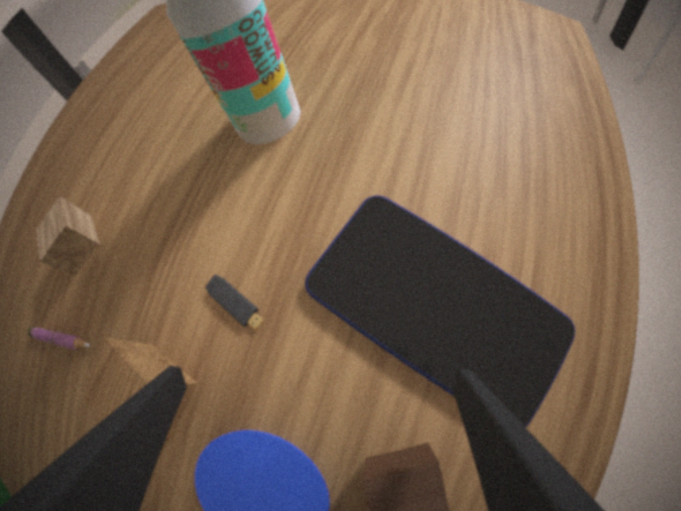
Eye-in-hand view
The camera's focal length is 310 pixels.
does the cube at (x=405, y=483) sit closer to the lens than the block at (x=127, y=376) does Answer: yes
How far is the marker at (x=57, y=339) to the coaster at (x=258, y=477)? Answer: 8.4 inches
Taking depth into account, what's the distance between the cube at (x=405, y=483) and the spot at pixel (x=312, y=387)? Answer: 3.0 inches
Checking: how far is the coaster at (x=258, y=477) from my camera right now? Answer: 5.8 inches
What is the direct line distance between the plug at (x=233, y=302) and the bottle at (x=239, y=62)? Answer: 5.8 inches
how far between the block at (x=127, y=376) and the phone at (x=441, y=306) Answer: 7.1 inches
Calculate the distance from the spot at pixel (x=108, y=340) to the spot at pixel (x=309, y=359). Answer: 4.8 inches
Which of the spot at pixel (x=127, y=360) and the plug at (x=233, y=302) is at the greater distance from the camera? Answer: the plug at (x=233, y=302)
